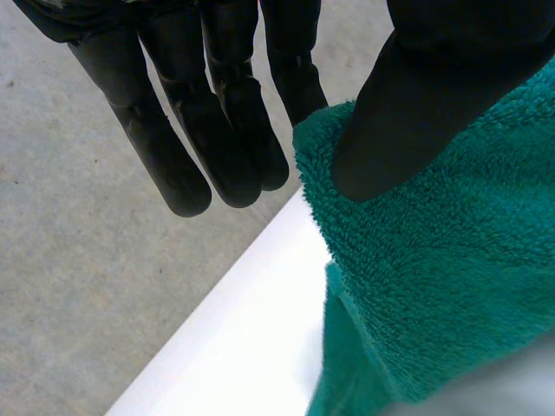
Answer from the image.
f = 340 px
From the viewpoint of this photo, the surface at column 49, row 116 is 0.570 meters away.
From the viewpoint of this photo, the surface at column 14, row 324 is 0.553 meters away.
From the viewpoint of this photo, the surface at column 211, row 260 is 0.675 meters away.
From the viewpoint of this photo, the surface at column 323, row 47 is 0.771 meters away.
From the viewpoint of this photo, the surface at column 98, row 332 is 0.599 meters away.
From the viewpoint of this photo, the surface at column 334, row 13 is 0.782 meters away.
